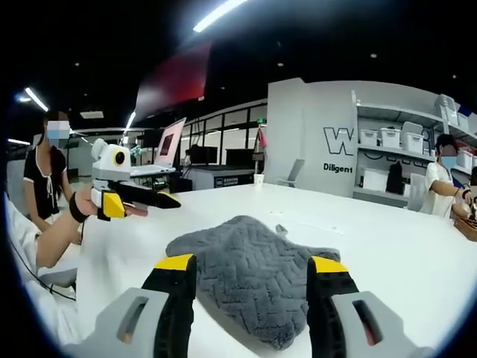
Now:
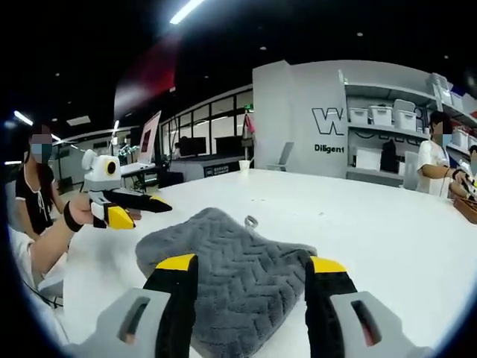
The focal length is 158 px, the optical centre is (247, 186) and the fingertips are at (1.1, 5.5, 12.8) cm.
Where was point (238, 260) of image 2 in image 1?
[277, 260]
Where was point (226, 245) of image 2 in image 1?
[264, 247]
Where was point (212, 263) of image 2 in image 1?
[256, 262]
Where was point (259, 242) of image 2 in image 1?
[291, 246]
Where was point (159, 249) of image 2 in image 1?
[193, 249]
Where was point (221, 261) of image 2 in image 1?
[263, 260]
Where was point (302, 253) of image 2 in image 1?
[327, 255]
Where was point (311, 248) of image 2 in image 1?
[336, 251]
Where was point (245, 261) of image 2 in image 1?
[283, 261]
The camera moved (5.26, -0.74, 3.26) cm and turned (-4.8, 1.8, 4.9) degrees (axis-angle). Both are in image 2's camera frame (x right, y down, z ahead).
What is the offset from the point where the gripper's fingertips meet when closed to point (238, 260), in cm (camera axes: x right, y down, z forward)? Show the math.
Match in image 1: (277, 260)
Lens distortion: too large to triangulate
Depth ≈ 17.1 cm
Right of the camera ≈ -1.0 cm
Down from the camera ≈ 8.7 cm
Offset = (right, down, depth) - fingertips = (-1.0, 8.7, 17.1) - (1.1, 5.5, 12.8) = (-2.1, 3.2, 4.3) cm
Would the fingertips close on that exact spot? no
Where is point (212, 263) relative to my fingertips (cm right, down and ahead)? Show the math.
Match in image 1: (256, 262)
Lens distortion: too large to triangulate
Depth ≈ 15.9 cm
Right of the camera ≈ -3.9 cm
Down from the camera ≈ 8.7 cm
Offset = (right, down, depth) - fingertips = (-3.9, 8.7, 15.9) - (1.1, 5.5, 12.8) = (-5.0, 3.2, 3.1) cm
Would the fingertips close on that exact spot? no
